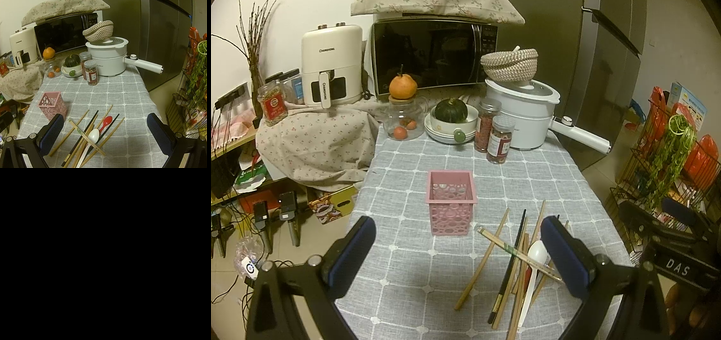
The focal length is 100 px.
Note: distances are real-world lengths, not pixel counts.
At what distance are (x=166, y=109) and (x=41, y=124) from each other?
0.866 metres

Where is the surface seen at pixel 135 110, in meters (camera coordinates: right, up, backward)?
(0.125, -0.101, -0.363)

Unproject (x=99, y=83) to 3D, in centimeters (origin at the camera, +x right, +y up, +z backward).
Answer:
(-1.8, 0.4, -51.7)

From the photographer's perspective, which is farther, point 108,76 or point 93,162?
point 108,76

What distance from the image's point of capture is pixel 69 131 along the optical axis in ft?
1.000

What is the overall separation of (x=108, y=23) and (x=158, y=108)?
0.712m

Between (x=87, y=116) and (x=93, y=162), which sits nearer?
(x=93, y=162)

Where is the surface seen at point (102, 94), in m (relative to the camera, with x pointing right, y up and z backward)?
(-0.006, -0.047, -0.450)

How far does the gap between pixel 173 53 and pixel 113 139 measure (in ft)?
2.894

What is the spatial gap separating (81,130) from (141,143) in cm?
20.3

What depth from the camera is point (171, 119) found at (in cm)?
50.6

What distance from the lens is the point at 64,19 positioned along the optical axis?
0.517 meters

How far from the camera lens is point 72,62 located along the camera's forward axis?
54.8 cm

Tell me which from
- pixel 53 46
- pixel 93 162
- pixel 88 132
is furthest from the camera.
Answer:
pixel 53 46

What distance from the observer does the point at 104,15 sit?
0.826 m

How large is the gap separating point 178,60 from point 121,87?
0.866 m

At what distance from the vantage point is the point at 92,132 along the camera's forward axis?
28.2 centimetres

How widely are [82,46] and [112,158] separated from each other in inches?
27.30

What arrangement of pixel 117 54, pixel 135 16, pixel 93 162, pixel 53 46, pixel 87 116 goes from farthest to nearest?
1. pixel 53 46
2. pixel 135 16
3. pixel 117 54
4. pixel 87 116
5. pixel 93 162

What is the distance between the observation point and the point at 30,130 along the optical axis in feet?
0.982

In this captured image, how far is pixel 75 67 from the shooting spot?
0.526 meters

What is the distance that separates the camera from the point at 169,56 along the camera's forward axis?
0.719m

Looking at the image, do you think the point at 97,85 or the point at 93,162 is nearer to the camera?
the point at 93,162
